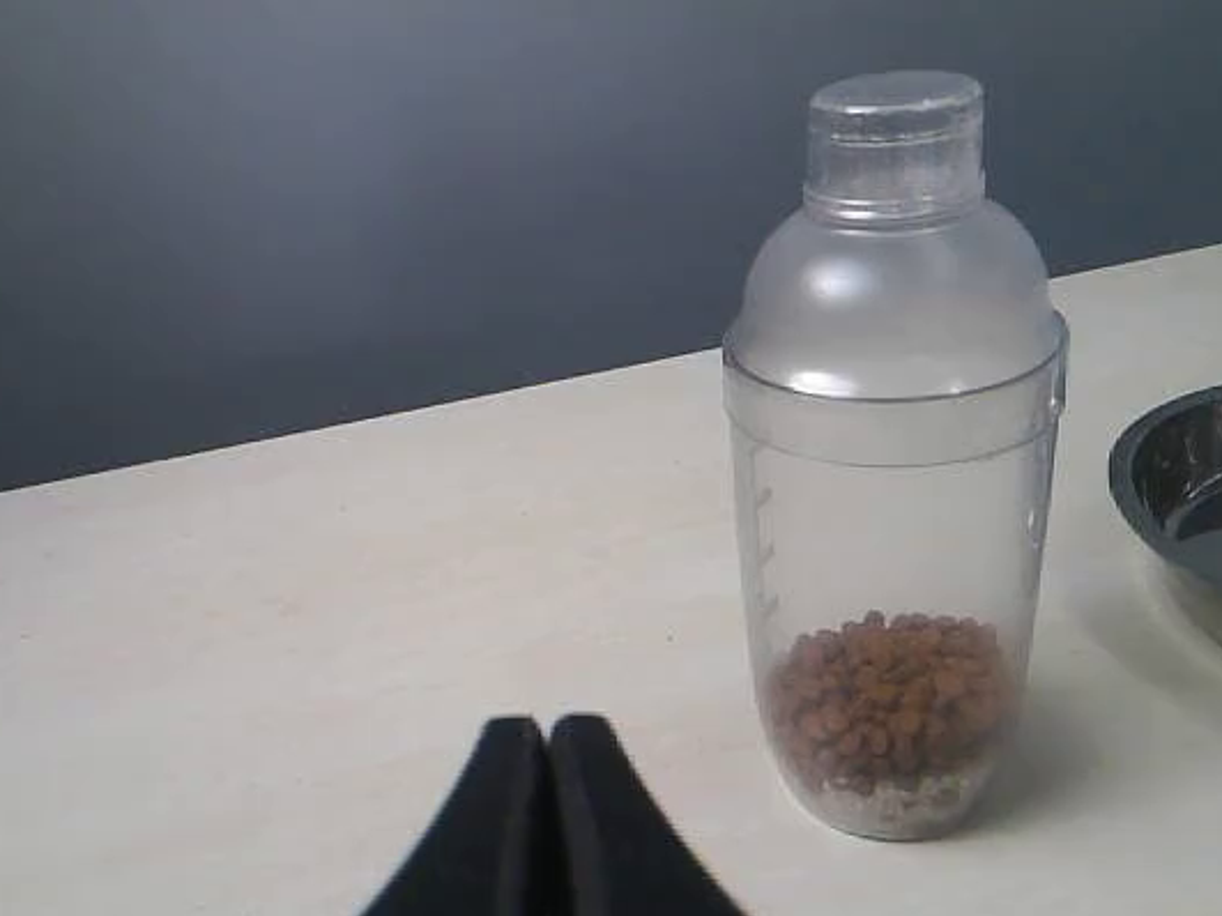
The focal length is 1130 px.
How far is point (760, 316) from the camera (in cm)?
28.8
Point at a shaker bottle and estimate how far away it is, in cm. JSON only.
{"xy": [898, 461], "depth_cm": 27.8}
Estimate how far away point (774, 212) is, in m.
0.923
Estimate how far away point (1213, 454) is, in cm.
48.9
